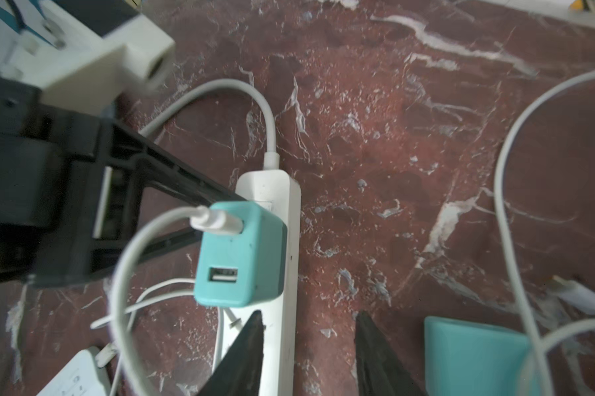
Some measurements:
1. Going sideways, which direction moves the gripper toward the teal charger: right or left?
Left
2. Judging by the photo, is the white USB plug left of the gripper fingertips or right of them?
Left
